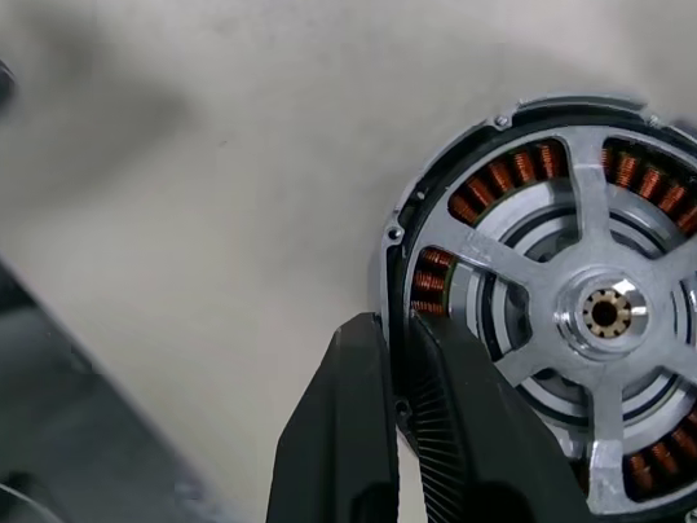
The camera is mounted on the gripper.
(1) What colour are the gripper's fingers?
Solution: Black
(2) Work out how far pixel (188, 21) is from the camera's viewpoint. I need it in m. Tell me briefly.
Solution: Maybe 0.171 m.
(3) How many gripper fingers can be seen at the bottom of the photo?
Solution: There are two gripper fingers.
(4) Find the distance between pixel (349, 79) and the camera. I need it in m. Answer in a sentence.
Solution: It's 0.160 m away.
(5) need distance pixel (684, 284) to the motor housing seen at (599, 311)
I need it in m. Tell me briefly.
Solution: About 0.018 m.
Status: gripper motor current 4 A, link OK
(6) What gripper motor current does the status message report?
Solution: 4 A
(7) How much more remote from the camera is pixel (591, 65) than the motor housing seen at (599, 311), in m? Tell me briefly.
Solution: Estimated 0.047 m.
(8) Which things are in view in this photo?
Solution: A round metal motor part with wire coils, a two-fingered gripper, a pale surface and a dark grey area at the lower left are in view.
